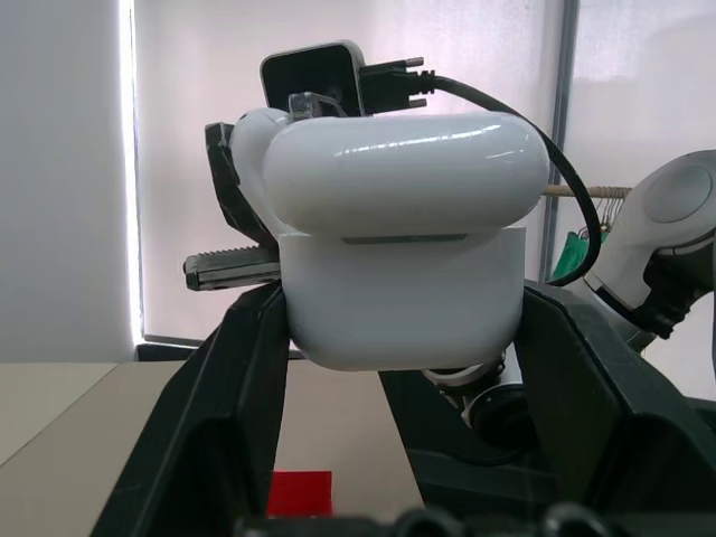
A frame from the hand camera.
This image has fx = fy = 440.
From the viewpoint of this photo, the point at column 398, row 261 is 87 mm away.
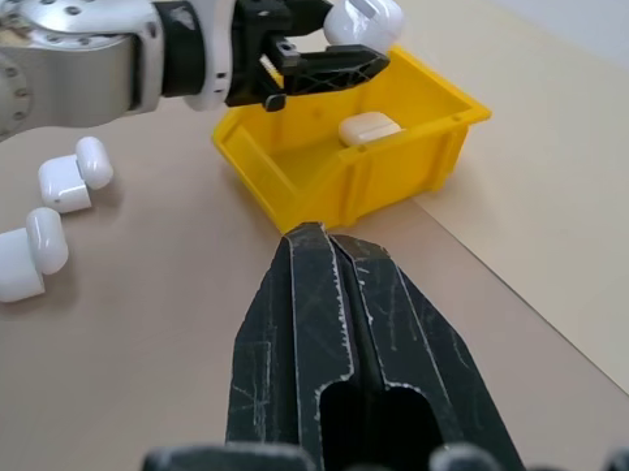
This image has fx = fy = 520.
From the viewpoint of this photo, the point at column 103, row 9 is 229 mm away.
